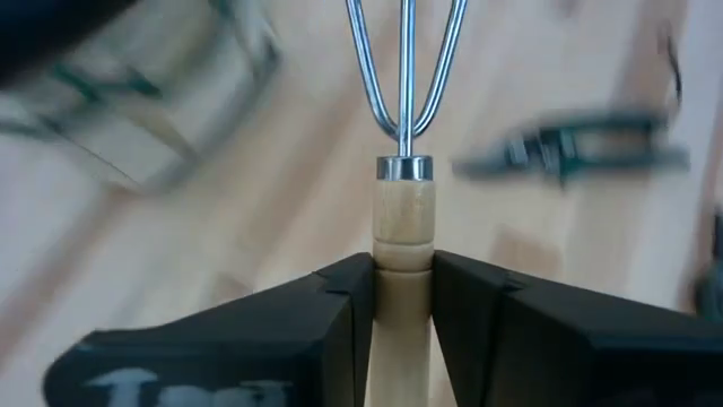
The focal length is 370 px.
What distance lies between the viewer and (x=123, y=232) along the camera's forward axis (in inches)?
10.96

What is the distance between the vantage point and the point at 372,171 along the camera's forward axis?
29.1 centimetres

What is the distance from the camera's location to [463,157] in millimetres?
292

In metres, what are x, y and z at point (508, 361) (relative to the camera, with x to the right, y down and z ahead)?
(0.024, 0.026, 0.061)

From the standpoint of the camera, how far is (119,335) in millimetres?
39

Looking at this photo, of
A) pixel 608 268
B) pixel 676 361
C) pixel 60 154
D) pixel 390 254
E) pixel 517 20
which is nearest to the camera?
pixel 676 361

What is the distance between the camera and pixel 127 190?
293mm

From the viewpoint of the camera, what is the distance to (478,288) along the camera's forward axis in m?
0.072

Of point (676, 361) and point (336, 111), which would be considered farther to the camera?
point (336, 111)

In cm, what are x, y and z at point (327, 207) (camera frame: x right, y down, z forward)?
(-2.8, 0.0, 28.0)

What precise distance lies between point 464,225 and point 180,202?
22.0cm

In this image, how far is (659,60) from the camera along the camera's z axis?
323 millimetres

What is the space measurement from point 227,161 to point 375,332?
0.790ft

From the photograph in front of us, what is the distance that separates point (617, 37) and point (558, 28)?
0.053 meters

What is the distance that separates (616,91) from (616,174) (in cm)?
8.4

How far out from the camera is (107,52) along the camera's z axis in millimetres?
355

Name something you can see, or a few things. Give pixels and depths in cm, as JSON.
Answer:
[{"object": "small rake", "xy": [403, 170], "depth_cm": 9.9}]

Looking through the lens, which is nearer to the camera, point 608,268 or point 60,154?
point 608,268
